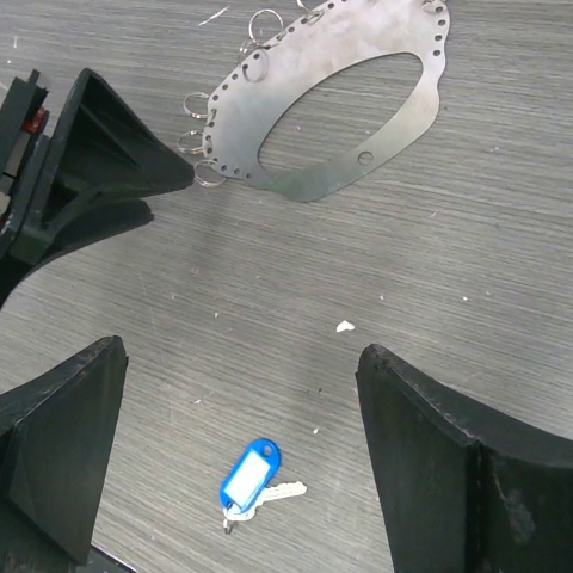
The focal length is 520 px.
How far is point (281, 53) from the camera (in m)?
0.34
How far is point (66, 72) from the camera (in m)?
0.41
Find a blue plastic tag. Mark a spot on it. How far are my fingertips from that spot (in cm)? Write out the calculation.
Where the fingertips would meet: pixel (238, 355), depth ≈ 14.9 cm
Blue plastic tag: pixel (257, 466), depth ≈ 30.7 cm
Forward = object depth - fingertip depth = 30.7 - 14.9 = 15.8 cm
Right of the fingertips ≈ 0.8 cm
Down from the fingertips ≈ 8.5 cm
Total distance = √(forward² + right² + down²) = √(15.8² + 0.8² + 8.5²) = 18.0 cm
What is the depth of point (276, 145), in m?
0.34
